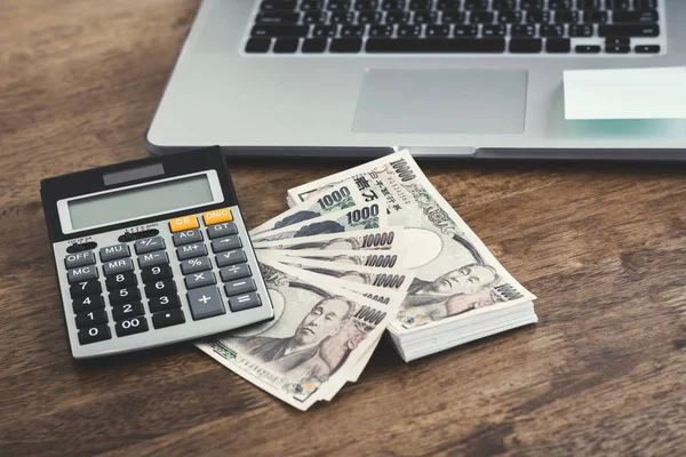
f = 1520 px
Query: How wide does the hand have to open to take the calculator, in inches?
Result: roughly 4.2 inches
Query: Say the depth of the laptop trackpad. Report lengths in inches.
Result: roughly 36.2 inches
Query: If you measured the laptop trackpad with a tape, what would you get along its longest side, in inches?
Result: roughly 4.0 inches
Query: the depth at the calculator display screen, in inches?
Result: roughly 33.5 inches
